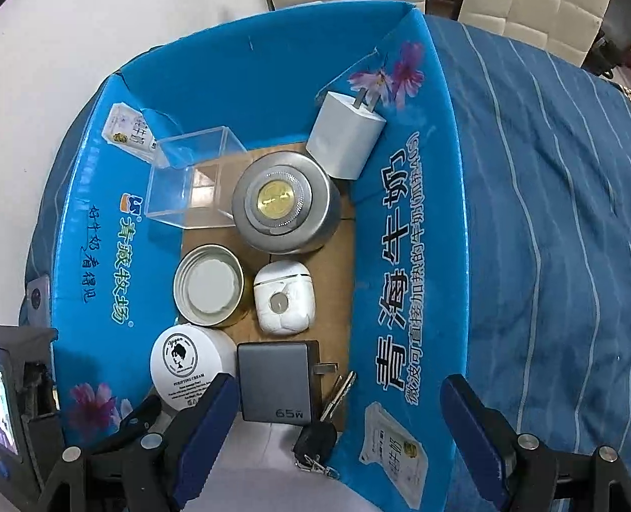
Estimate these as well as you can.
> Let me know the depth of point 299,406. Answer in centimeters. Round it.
19 centimetres
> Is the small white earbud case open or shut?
It is shut.
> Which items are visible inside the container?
There are a clear plastic box, a round silver object, a small round tin, a white jar, a white earbud case, a white and a dark grey charger, a key with a black fob, and small printed packets.
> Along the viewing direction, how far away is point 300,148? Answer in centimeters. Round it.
26 centimetres
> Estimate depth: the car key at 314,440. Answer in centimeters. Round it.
18 centimetres
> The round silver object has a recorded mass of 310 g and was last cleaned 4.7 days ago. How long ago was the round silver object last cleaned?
4.7 days ago.
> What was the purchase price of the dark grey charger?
The photo cannot show its price.
